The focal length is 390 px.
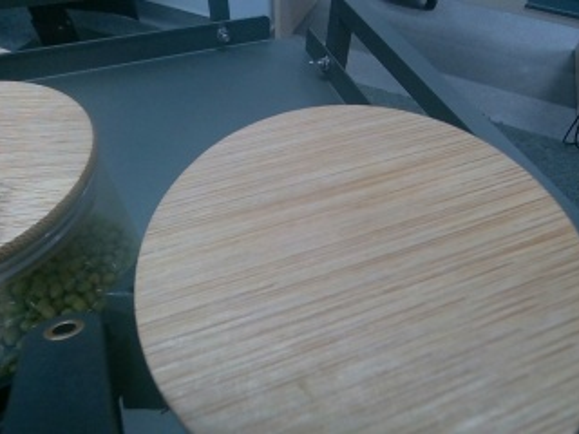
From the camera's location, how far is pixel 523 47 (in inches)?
63.37

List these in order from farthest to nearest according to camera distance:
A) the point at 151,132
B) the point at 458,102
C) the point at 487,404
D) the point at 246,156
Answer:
the point at 151,132 → the point at 458,102 → the point at 246,156 → the point at 487,404

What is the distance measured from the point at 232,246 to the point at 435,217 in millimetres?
37

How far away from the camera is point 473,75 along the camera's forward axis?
148.9 centimetres

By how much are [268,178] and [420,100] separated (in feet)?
0.449

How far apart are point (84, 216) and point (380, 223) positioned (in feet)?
0.248

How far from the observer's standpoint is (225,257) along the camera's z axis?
6.7 cm

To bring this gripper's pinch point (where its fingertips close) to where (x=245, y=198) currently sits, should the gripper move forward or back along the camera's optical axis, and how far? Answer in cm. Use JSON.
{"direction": "back", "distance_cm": 3.8}

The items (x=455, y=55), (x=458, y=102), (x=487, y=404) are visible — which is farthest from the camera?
(x=455, y=55)

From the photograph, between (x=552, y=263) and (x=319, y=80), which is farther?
(x=319, y=80)

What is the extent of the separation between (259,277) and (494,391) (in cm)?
3.8

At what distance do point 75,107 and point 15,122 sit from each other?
0.050 ft

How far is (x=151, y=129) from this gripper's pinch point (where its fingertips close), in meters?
0.173

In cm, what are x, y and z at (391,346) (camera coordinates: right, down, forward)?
(1.5, 1.9, 5.8)

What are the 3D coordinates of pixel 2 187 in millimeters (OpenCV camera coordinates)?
(-67, -7, 95)

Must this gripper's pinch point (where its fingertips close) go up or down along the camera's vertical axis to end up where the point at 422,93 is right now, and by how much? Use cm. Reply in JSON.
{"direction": "up", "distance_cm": 6.5}

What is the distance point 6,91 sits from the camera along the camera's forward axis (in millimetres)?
115

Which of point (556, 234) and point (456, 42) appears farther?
point (456, 42)

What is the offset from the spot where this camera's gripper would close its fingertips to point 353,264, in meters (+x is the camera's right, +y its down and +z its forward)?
(-0.003, 0.001, -0.046)

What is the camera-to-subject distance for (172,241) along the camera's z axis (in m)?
0.069

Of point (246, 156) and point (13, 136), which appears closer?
point (246, 156)

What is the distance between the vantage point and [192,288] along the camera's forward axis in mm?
64

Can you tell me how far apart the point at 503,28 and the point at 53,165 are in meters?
2.058

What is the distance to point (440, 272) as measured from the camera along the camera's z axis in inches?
2.54

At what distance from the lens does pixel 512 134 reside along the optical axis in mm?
1301

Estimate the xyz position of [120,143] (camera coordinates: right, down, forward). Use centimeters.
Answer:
(-9.8, -4.3, 23.3)

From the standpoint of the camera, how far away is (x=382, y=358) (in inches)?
2.23
